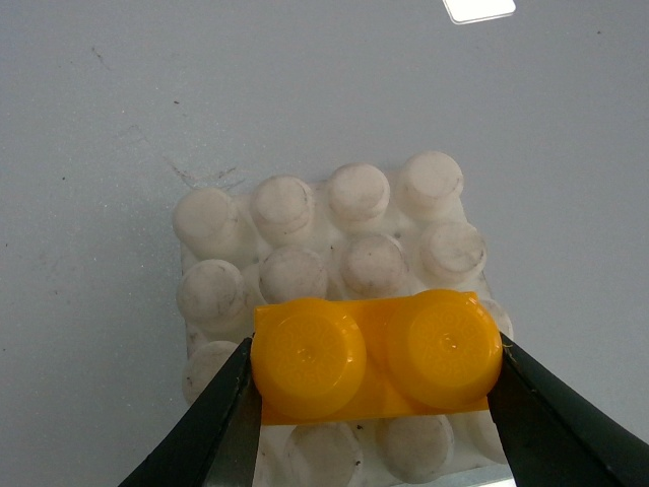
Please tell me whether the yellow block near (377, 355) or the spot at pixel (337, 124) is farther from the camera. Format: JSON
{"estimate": "spot at pixel (337, 124)"}

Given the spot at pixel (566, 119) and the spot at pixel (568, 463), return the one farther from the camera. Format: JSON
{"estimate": "spot at pixel (566, 119)"}

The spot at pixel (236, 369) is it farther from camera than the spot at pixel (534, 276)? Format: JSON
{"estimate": false}

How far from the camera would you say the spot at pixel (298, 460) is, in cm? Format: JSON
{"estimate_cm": 12.4}

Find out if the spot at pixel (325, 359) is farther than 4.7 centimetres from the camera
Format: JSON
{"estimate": true}

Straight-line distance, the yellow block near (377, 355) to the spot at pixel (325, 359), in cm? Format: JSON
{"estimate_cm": 1.6}

